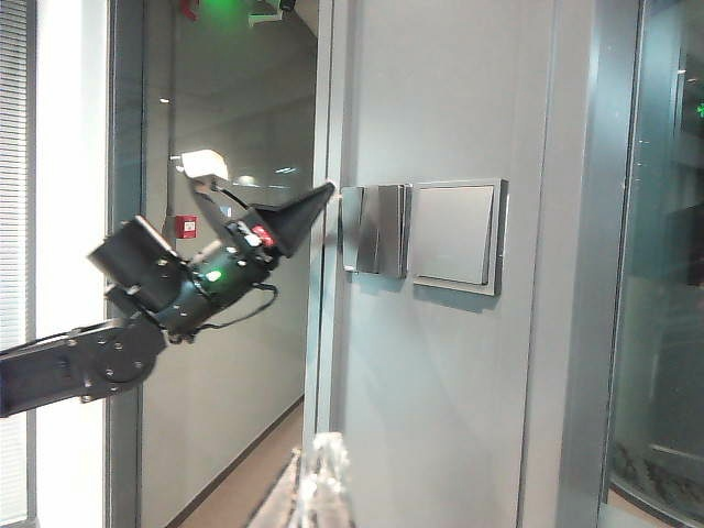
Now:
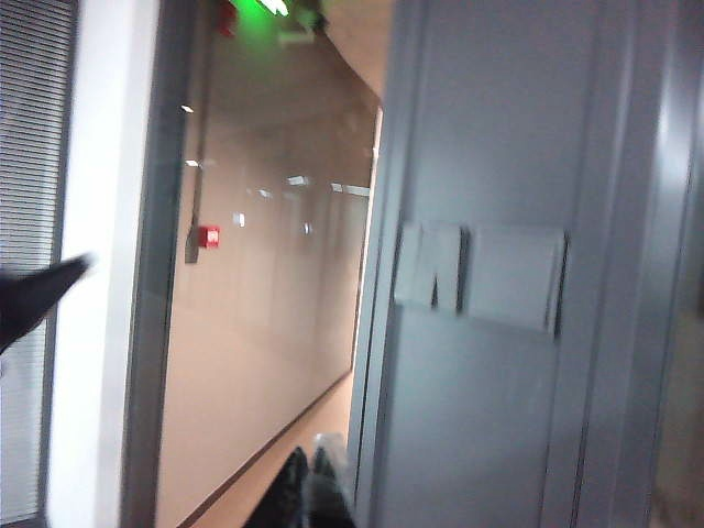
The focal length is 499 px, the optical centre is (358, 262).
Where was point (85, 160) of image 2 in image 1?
[50, 155]
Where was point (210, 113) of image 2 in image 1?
[179, 103]
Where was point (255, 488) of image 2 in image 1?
[252, 479]
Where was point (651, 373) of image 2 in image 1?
[596, 325]
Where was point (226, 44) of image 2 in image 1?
[190, 27]
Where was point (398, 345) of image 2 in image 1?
[348, 318]
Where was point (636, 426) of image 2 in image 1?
[582, 382]
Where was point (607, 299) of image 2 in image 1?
[545, 248]
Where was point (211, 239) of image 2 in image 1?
[188, 229]
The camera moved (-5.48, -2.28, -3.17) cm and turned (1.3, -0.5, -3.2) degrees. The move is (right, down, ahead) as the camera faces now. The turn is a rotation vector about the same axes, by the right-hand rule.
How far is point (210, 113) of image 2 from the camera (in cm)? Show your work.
In image 1: (179, 103)
Lens distortion: small
With the camera's turn undone = (179, 103) rotated by (-1.3, 0.5, 3.2) degrees = (194, 106)
Shift in x = 194 - 210 = -16 px
Pixels from centre = 194 - 358 = -164 px
Depth = (focal length * move right - pixels from centre * move ahead) / shift = (499 * (-5.48) - (-164) * (-3.17)) / (-16) = (-2734.52 - 519.88) / (-16) = -3254.4 / (-16) = 203.4 cm
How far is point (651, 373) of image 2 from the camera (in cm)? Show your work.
In image 1: (596, 325)
Lens distortion: small
With the camera's turn undone = (596, 325) rotated by (-1.3, 0.5, 3.2) degrees = (598, 350)
Shift in x = 598 - 651 = -53 px
Pixels from centre = 598 - 358 = 240 px
Depth = (focal length * move right - pixels from centre * move ahead) / shift = (499 * (-5.48) - 240 * (-3.17)) / (-53) = (-2734.52 - (-760.8)) / (-53) = -1973.72 / (-53) = 37.2 cm
